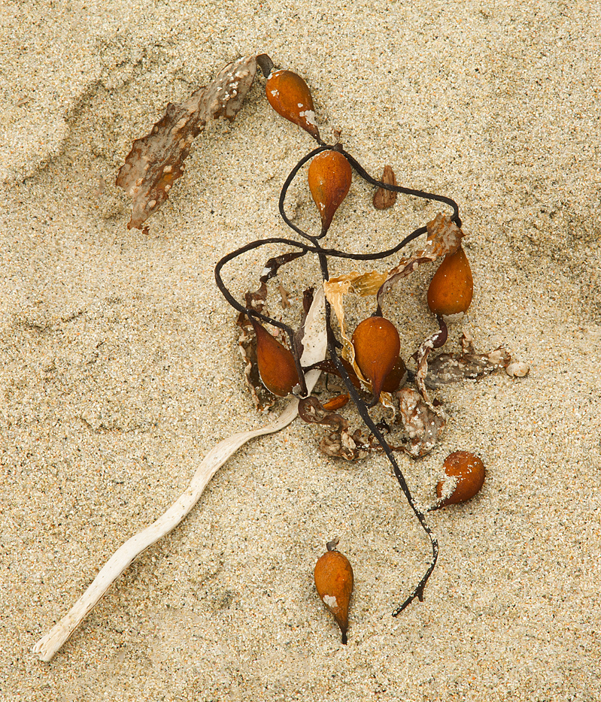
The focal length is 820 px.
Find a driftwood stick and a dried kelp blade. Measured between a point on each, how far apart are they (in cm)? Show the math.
Driftwood stick: pixel (186, 497), depth ≈ 38.1 cm
Dried kelp blade: pixel (179, 137), depth ≈ 41.7 cm
Difference in the image plane ≈ 17.7 cm
Depth difference = 41.7 − 38.1 = 3.6 cm
Total distance = √(difference in the image plane² + depth difference²) = √(17.7² + 3.6²) = 18.1 cm
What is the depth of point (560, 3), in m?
0.424
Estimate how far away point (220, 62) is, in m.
0.425
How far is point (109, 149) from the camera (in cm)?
42.5
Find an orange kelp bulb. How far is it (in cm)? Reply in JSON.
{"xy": [335, 585], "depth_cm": 36.2}
